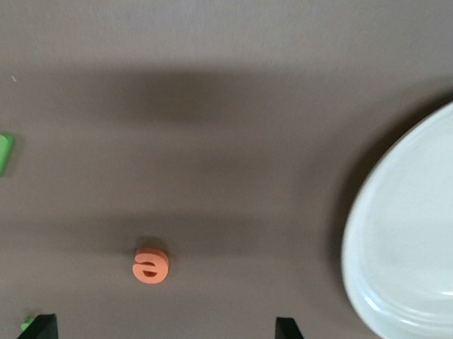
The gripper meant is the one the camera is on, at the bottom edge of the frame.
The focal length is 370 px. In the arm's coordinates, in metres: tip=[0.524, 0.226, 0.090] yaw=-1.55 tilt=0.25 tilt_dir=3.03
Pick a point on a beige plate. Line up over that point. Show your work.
Beige plate: pixel (421, 276)
Where the gripper would land: (181, 226)
Gap right in the image: about 0.169 m
Gap up in the image: about -0.037 m
Image right, in the arm's axes = (cos(yaw), sin(yaw)) = (cos(-1.55), sin(-1.55)) = (0.021, -1.000)
Image up, in the arm's axes = (-sin(yaw), cos(yaw)) = (1.000, 0.021)
Move = gap right * image right + gap up * image up = 0.169 * (0.021, -1.000) + (-0.037) * (1.000, 0.021) = (-0.033, -0.170) m
Target = tip + move = (0.524, 0.226) + (-0.033, -0.170) = (0.491, 0.056) m
Distance to move = sqrt((-0.033)^2 + (-0.170)^2) = 0.173 m
Lined up before moving (within 0.02 m)? 0.173 >= 0.02, so no
